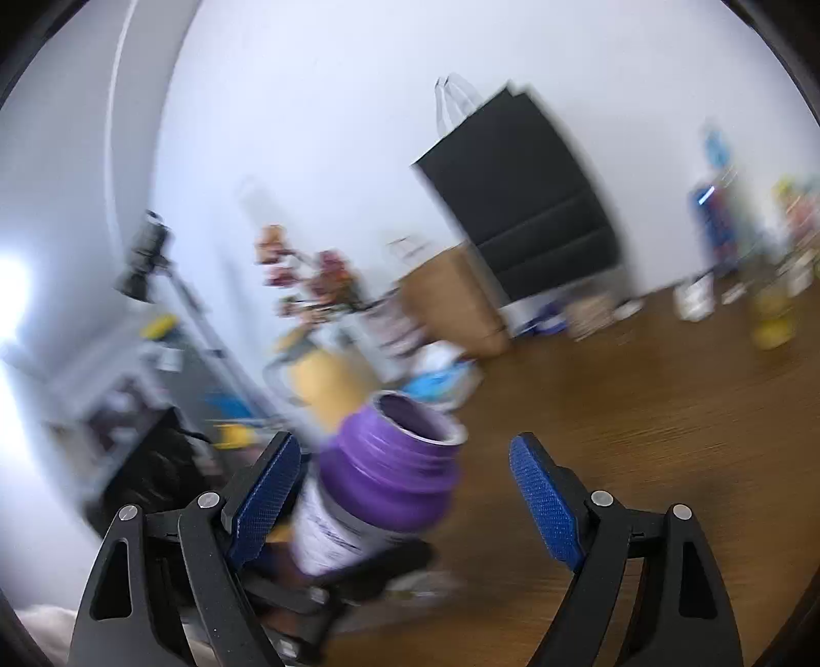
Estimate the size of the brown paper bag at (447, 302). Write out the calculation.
Physical span ≈ 25.2 cm
Opposite edges: (426, 261), (475, 356)
Span in pixels = √((475 − 426)² + (356 − 261)²) = 107 px
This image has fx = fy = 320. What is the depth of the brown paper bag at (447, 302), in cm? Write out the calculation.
Distance = focal length × physical span ÷ span in pixels = 320 × 25.2 ÷ 107 = 75.4 cm
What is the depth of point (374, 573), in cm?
10.4
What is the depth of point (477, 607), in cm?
22.8
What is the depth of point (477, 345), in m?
0.73
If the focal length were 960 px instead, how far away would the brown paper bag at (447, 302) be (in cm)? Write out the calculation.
Distance = focal length × physical span ÷ span in pixels = 960 × 25.2 ÷ 107 = 226.1 cm
